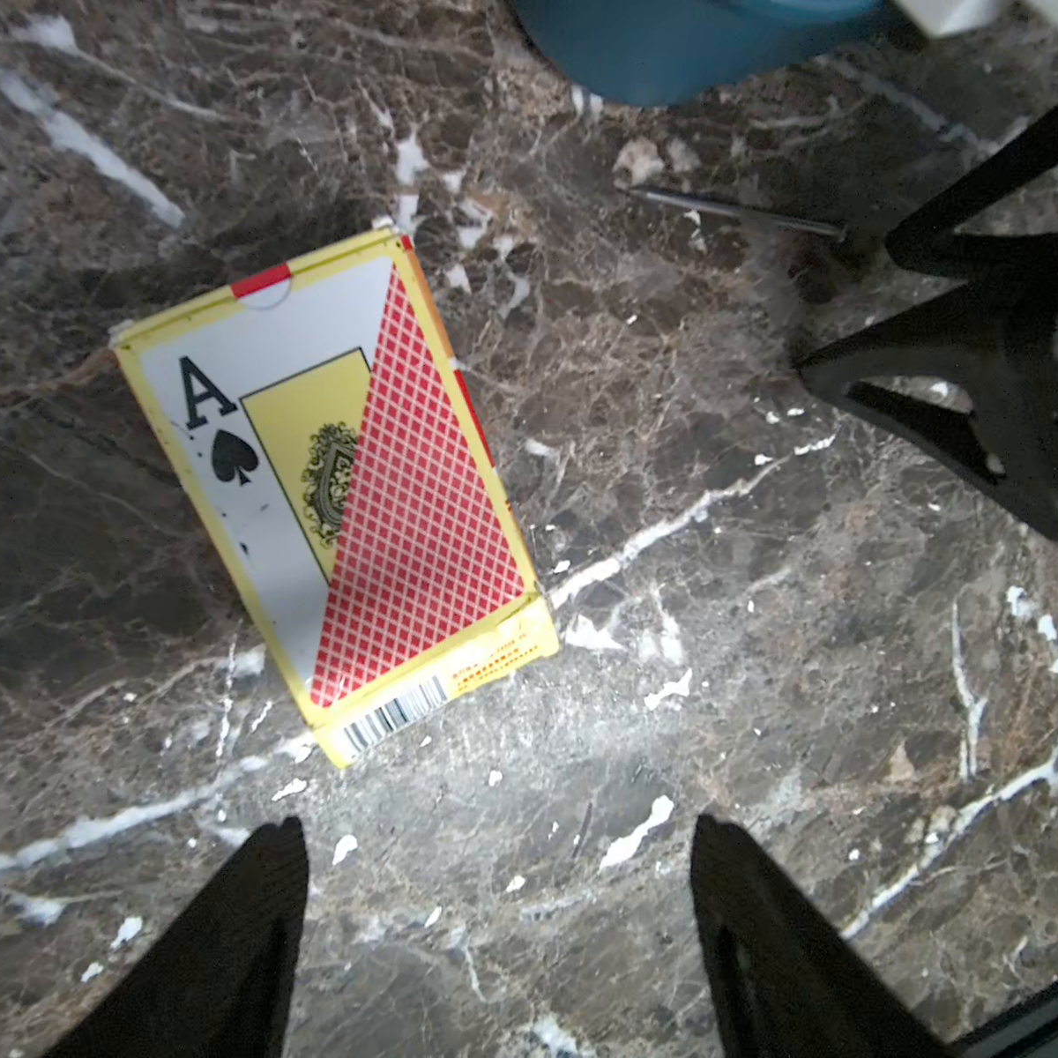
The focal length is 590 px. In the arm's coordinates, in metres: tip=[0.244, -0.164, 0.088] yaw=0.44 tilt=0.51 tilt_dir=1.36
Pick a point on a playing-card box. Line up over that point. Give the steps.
Playing-card box: at (347, 486)
Going straight down, the gripper lands at: (430, 713)
Error right in the image ≈ -0.019 m
Error up in the image ≈ 0.053 m
Image right, in the arm's axes = (cos(yaw), sin(yaw)) = (cos(0.44), sin(0.44)) = (0.905, 0.426)
Image up, in the arm's axes = (-sin(yaw), cos(yaw)) = (-0.426, 0.905)
Move = error right × image right + error up × image up = -0.019 × (0.905, 0.426) + 0.053 × (-0.426, 0.905) = (-0.040, 0.040) m
Target = tip + move = (0.244, -0.164) + (-0.040, 0.040) = (0.204, -0.124) m
Length of the move = √((-0.040)² + 0.040²) = 0.057 m
Lined up to begin with (within 0.02 m)? 0.057 ≥ 0.02, so no
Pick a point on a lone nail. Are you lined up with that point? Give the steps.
Lone nail: at (733, 208)
Going straight down, the gripper lands at: (430, 713)
Error right in the image ≈ 0.099 m
Error up in the image ≈ 0.130 m
Image right, in the arm's axes = (cos(yaw), sin(yaw)) = (cos(0.44), sin(0.44)) = (0.905, 0.426)
Image up, in the arm's axes = (-sin(yaw), cos(yaw)) = (-0.426, 0.905)
Move = error right × image right + error up × image up = 0.099 × (0.905, 0.426) + 0.130 × (-0.426, 0.905) = (0.034, 0.160) m
Target = tip + move = (0.244, -0.164) + (0.034, 0.160) = (0.278, -0.004) m
Length of the move = √(0.034² + 0.160²) = 0.164 m
Lined up (within 0.02 m)? 0.164 ≥ 0.02, so no
